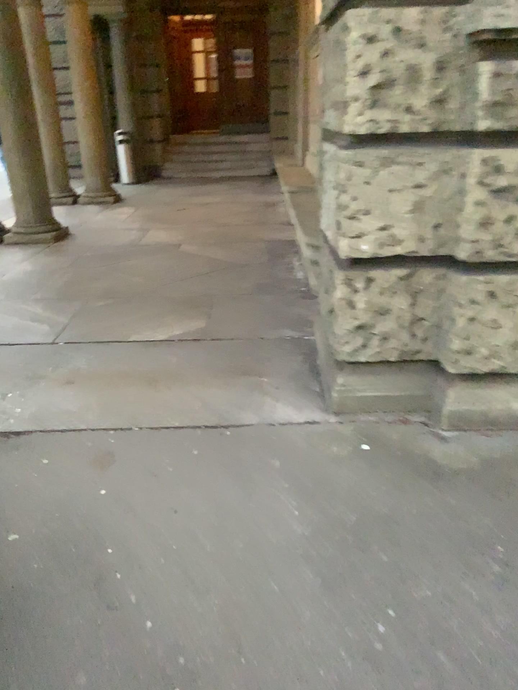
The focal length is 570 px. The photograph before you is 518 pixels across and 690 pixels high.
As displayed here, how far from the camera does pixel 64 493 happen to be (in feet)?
7.53

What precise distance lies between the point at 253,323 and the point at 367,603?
240cm

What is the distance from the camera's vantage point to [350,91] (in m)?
2.29

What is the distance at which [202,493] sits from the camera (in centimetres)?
228

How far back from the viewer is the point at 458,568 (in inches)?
74.1

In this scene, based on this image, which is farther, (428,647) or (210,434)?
(210,434)

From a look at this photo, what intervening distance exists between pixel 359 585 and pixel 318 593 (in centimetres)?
14

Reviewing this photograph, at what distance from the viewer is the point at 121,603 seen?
178cm

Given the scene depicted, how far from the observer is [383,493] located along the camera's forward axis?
88.6 inches

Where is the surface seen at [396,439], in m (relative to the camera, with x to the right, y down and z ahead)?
(0.63, 0.46, 2.60)

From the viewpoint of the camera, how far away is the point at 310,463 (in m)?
2.45

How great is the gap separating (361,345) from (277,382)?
618 millimetres

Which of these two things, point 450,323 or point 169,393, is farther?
point 169,393

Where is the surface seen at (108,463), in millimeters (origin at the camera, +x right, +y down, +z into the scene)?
(-649, 547, 2477)

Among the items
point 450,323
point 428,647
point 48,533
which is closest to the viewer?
point 428,647

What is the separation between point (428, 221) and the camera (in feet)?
8.03

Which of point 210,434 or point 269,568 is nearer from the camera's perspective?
point 269,568

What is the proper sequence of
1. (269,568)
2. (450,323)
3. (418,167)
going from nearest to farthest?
(269,568), (418,167), (450,323)

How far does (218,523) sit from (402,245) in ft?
4.57

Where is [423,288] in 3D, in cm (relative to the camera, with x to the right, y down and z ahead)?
(74, -22, 257)

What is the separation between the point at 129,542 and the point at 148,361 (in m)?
1.52

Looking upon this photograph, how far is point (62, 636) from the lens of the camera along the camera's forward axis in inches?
65.9

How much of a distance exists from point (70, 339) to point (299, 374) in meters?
1.57
